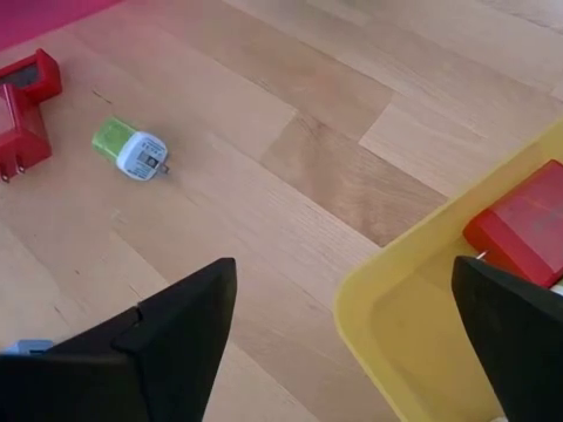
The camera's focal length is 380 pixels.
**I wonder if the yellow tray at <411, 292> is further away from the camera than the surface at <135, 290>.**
no

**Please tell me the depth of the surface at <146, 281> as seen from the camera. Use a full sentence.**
The distance from the camera to the surface at <146, 281> is 243 mm.

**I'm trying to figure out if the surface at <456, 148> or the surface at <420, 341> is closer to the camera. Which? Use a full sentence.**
Of the surface at <420, 341> and the surface at <456, 148>, the one nearer the lens is the surface at <420, 341>.

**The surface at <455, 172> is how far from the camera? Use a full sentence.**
Along the camera's viewing axis, the surface at <455, 172> is 220 mm out.

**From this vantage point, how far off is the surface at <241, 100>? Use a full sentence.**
The surface at <241, 100> appears at a camera distance of 276 mm.

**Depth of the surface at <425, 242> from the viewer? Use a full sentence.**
The range from the camera to the surface at <425, 242> is 183 mm.

